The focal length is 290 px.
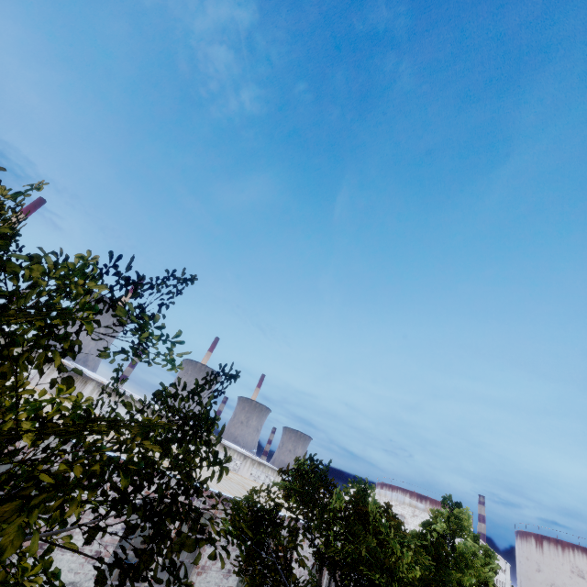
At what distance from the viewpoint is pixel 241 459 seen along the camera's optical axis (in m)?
40.5

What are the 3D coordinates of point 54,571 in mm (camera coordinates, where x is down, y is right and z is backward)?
(3194, -2741, -3367)

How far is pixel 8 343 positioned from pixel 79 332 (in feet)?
4.15

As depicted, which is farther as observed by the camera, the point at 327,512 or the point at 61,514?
the point at 327,512

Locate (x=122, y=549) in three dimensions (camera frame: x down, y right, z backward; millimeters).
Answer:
(2612, -1743, -2990)

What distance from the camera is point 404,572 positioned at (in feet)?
30.6

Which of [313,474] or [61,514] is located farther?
[313,474]

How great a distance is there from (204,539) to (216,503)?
2.19 ft

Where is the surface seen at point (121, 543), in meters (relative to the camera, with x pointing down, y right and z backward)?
(15.18, -10.45, -17.83)

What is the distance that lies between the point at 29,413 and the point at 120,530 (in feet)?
33.6

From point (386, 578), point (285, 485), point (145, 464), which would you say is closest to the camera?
point (145, 464)

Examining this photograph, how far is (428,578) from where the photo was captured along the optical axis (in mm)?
13367

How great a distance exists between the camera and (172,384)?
17.3ft

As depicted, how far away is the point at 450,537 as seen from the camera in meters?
21.5

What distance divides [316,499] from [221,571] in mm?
5815

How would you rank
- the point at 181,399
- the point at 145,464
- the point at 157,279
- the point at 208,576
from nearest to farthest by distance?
the point at 145,464, the point at 181,399, the point at 157,279, the point at 208,576

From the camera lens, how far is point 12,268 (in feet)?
13.3

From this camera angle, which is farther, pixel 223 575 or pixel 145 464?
pixel 223 575

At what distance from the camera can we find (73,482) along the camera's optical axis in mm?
2436

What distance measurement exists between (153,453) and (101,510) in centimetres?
627

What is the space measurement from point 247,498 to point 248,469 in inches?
1494

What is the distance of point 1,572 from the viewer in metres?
2.86

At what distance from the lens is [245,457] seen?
135 ft
